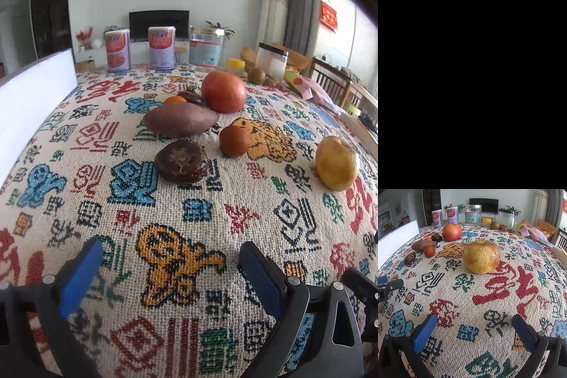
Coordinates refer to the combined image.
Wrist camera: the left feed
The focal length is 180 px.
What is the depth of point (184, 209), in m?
0.136
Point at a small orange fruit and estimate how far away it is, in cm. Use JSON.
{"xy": [233, 141], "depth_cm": 15.6}
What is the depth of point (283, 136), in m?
0.208
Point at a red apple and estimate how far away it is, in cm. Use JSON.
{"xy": [223, 91], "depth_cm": 20.2}
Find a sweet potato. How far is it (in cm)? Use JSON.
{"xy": [180, 119], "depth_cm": 16.4}
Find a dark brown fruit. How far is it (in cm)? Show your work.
Position in the image: (182, 161)
Endpoints: (158, 173), (205, 153)
Size in the image = sqrt((205 - 158)**2 + (173 - 153)**2) = 51 px
Physical size ~ 4.0 cm
Distance from the camera = focal length * physical size / size in the image = 180 * 4.0 / 51 = 14.1 cm
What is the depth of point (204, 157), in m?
0.133
